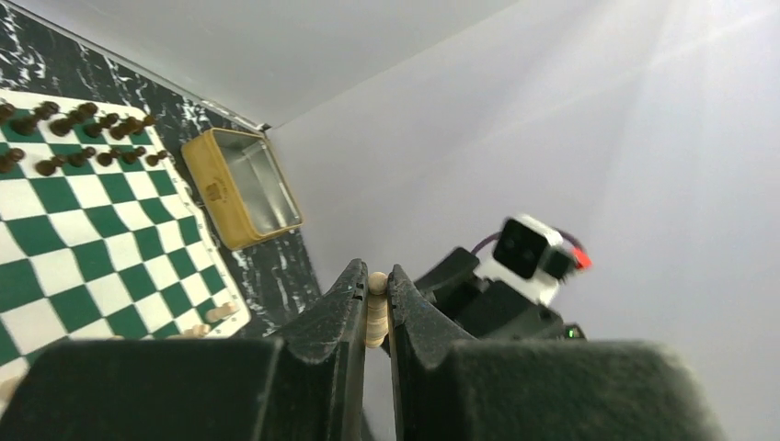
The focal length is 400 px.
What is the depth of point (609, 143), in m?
0.731
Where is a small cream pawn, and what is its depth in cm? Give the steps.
Position in the image: (228, 308)
Edges: (207, 318), (235, 305)
Apparent span = sqrt((235 - 207)**2 + (318 - 305)**2) = 31 px
True span ~ 3.9 cm
Depth = focal length * true span / apparent span = 400 * 3.9 / 31 = 50.3 cm
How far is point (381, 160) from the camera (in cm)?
85.8
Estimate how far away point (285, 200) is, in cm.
76.2
